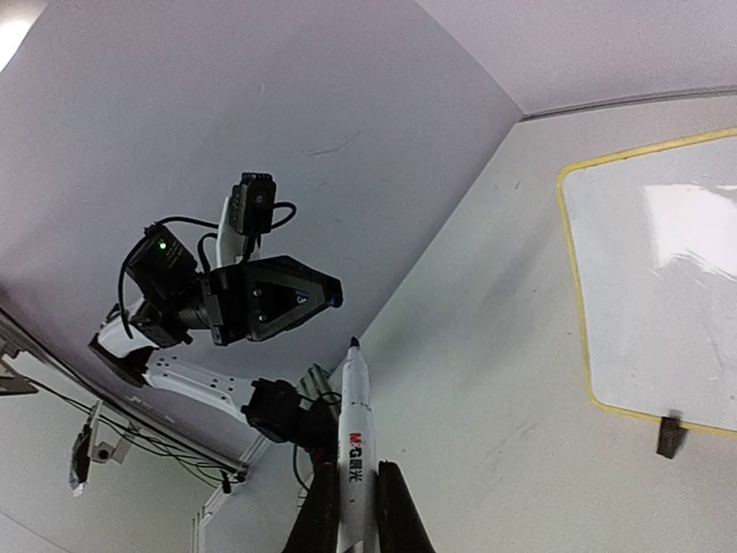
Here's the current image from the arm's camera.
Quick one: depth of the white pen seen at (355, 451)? In this image, the depth of the white pen seen at (355, 451) is roughly 9.5 centimetres.
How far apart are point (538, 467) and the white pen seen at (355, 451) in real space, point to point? The estimated distance from the white pen seen at (355, 451) to point (538, 467) is 32.5 centimetres.
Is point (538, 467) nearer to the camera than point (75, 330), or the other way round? Between point (75, 330) and point (538, 467), the lens is nearest to point (538, 467).
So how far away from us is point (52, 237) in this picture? Point (52, 237) is at a depth of 60.9 centimetres.
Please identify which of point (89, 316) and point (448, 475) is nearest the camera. Point (89, 316) and point (448, 475) differ in depth, and the closer of them is point (448, 475).
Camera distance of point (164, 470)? Point (164, 470) appears at a camera distance of 96.9 centimetres.
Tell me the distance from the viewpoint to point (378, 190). The estimated depth of point (378, 190) from the camera is 78.2 centimetres.
